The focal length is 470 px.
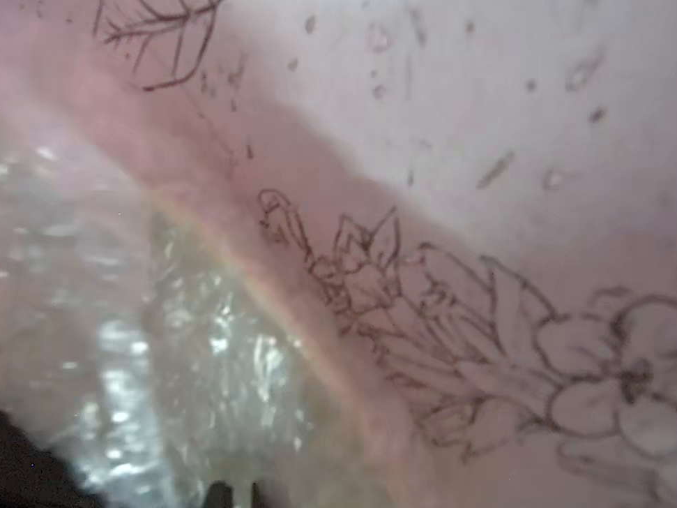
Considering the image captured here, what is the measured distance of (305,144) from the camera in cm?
8.2

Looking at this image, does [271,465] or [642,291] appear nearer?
[642,291]

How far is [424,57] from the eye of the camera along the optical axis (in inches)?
2.70

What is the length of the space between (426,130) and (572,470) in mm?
53

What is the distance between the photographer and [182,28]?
86mm

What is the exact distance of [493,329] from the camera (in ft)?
0.258

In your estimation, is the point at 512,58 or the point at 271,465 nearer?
the point at 512,58

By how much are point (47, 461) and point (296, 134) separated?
84 mm

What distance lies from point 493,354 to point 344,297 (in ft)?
0.084

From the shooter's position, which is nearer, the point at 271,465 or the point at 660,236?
the point at 660,236

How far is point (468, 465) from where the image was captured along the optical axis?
0.294 ft

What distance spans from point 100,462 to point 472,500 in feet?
0.246

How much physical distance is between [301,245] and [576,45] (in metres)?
0.050

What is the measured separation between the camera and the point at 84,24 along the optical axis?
0.098 m

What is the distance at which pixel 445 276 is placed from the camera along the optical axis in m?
0.079

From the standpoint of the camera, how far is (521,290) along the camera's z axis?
74 mm

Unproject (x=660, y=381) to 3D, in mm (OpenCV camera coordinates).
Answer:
(40, 15, 70)

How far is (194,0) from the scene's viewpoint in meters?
0.082

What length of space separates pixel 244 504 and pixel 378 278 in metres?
0.048

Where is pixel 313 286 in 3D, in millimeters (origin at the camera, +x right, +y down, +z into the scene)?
(-6, 6, 92)

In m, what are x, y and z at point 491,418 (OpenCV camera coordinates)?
(0.024, 0.025, 0.084)
